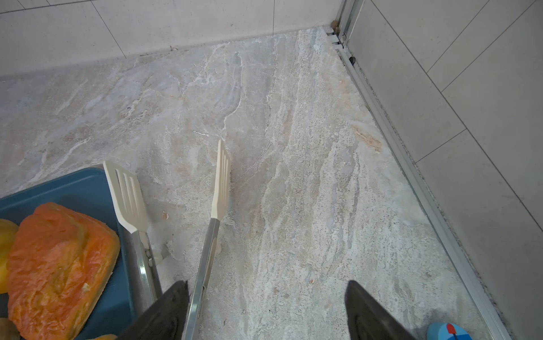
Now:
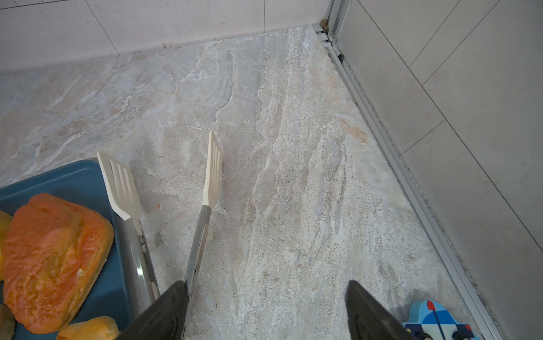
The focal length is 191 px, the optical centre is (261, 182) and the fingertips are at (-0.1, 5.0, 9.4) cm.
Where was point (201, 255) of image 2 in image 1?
[209, 271]
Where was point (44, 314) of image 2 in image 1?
[49, 331]
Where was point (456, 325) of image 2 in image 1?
out of view
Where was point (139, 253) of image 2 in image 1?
[146, 267]
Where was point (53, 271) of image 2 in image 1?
[58, 286]
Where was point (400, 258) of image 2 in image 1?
[416, 276]
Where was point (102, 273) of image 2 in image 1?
[108, 287]
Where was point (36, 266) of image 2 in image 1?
[41, 281]
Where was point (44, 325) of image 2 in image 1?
out of view
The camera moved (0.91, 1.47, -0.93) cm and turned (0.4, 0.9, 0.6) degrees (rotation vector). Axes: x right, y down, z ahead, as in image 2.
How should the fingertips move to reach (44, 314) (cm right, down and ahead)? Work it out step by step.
Same point in image 1: (49, 331)
Lens distortion: small
With the camera's turn undone = (49, 331) rotated by (-0.4, -0.9, -0.6) degrees = (43, 338)
Parallax in y = 338 − 314 = 24 px
Pixels from centre = 338 − 182 = 156 px
Depth = (focal length × move down − pixels from centre × move ahead) / parallax = (191 × 1.47 − 156 × (-0.93)) / 24 = (280.77 − (-145.08)) / 24 = 425.85 / 24 = 17.7 cm
Right of the camera ≈ -20.3 cm
Down from the camera ≈ 11.4 cm
From the fingertips = (right, down, depth) − fingertips = (-20.3, 11.4, 17.7) − (-0.1, 5.0, 9.4) = (-20.2, 6.4, 8.3) cm
If I closed now, would that point be between the fingertips? no
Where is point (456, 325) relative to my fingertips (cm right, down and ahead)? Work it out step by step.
Same point in image 1: out of view, so can't triangulate
Estimated depth ≈ 19.8 cm
Right of the camera ≈ 20.4 cm
Down from the camera ≈ 13.8 cm
From the fingertips = (right, down, depth) − fingertips = (20.4, 13.8, 19.8) − (-0.1, 5.0, 9.4) = (20.5, 8.8, 10.4) cm
If I closed now, would that point be between the fingertips? no
